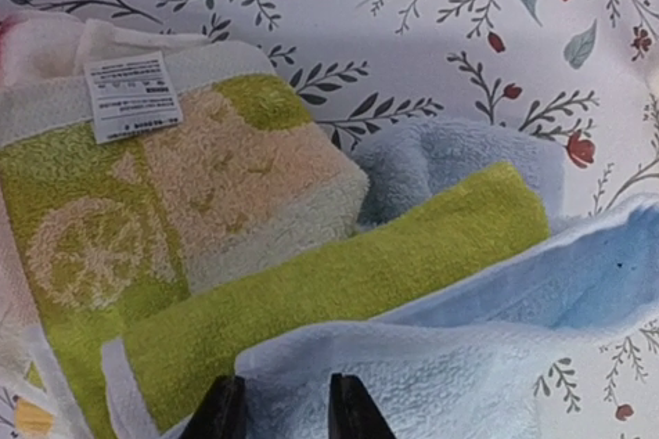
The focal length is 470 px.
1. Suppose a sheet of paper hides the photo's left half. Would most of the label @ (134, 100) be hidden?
yes
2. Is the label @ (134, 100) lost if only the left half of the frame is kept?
no
